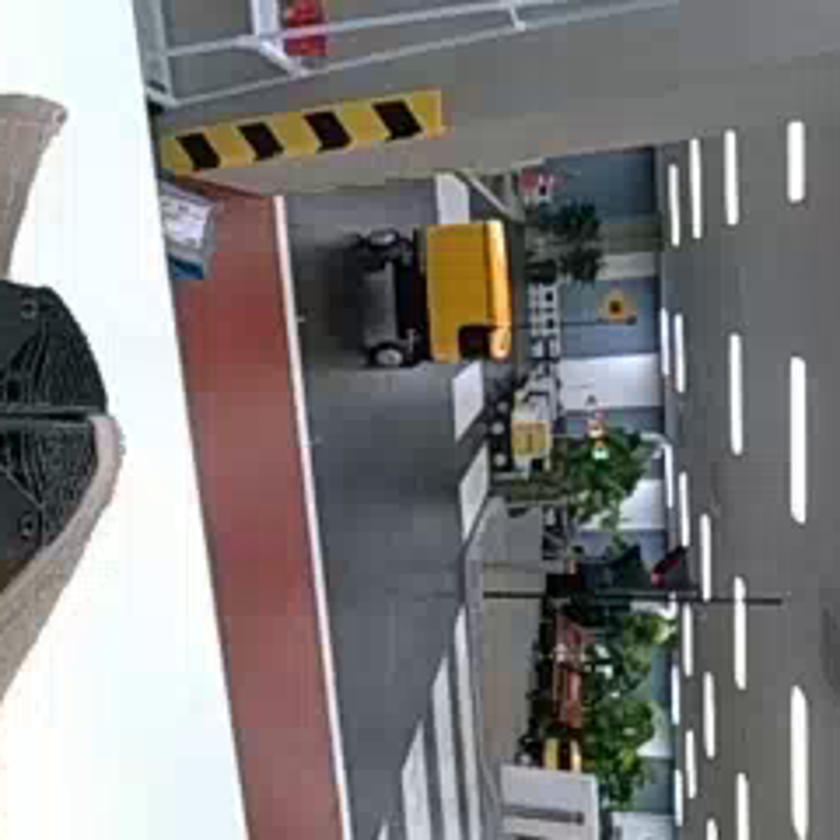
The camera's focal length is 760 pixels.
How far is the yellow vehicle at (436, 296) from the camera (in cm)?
398.9
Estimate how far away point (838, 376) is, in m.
4.85
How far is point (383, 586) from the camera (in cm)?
425.2
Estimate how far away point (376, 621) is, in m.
4.11
